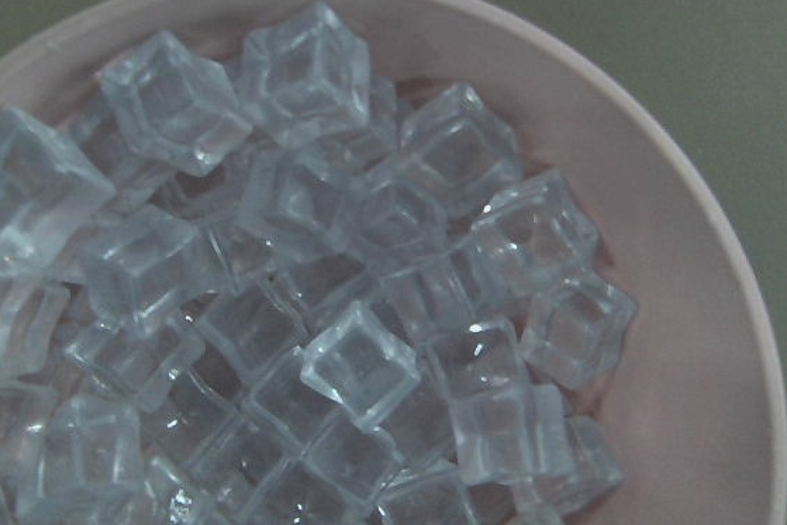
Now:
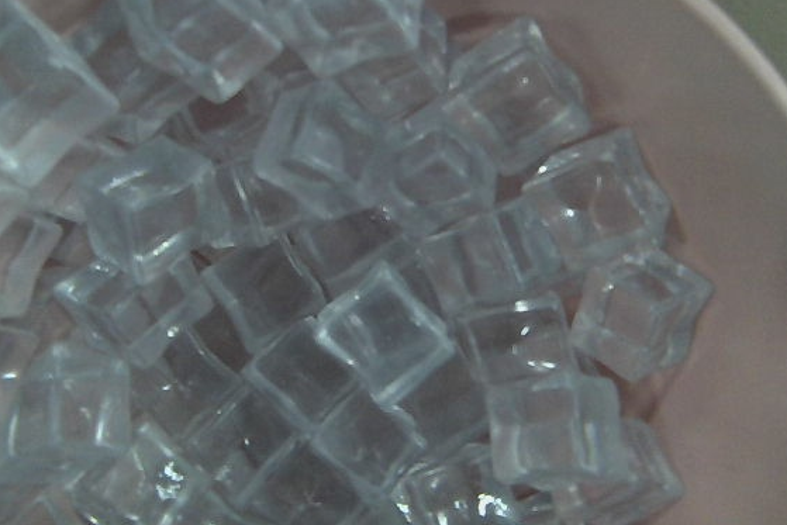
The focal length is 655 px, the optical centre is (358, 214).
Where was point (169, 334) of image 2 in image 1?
[171, 377]
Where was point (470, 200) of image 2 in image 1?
[426, 241]
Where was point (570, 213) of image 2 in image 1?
[513, 246]
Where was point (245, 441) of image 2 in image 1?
[243, 464]
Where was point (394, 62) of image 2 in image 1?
[351, 130]
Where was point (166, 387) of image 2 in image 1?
[172, 424]
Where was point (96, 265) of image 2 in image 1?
[100, 323]
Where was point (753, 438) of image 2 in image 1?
[678, 429]
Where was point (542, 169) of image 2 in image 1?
[487, 209]
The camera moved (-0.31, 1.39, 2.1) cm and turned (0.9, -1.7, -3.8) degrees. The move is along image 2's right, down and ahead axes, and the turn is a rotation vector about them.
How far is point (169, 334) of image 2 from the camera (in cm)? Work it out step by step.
Match in image 1: (171, 377)
Lens distortion: small
Without the rotation = (171, 377) rotated by (-0.9, 1.7, 3.8) degrees = (181, 374)
Shift in y = 374 - 334 = 40 px
Pixels from centre = 374 - 214 = 160 px
Depth = (focal length · move down - pixels from centre · move ahead) / shift = (655 · 1.39 - 160 · 2.1) / 40 = (910.45 - 336) / 40 = 574.45 / 40 = 14.4 cm
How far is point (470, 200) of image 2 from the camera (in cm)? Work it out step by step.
Match in image 1: (426, 241)
Lens distortion: small
Without the rotation = (426, 241) rotated by (-0.9, 1.7, 3.8) degrees = (443, 257)
Shift in y = 257 - 200 = 57 px
Pixels from centre = 257 - 214 = 43 px
Depth = (focal length · move down - pixels from centre · move ahead) / shift = (655 · 1.39 - 43 · 2.1) / 57 = (910.45 - 90.3) / 57 = 820.15 / 57 = 14.4 cm
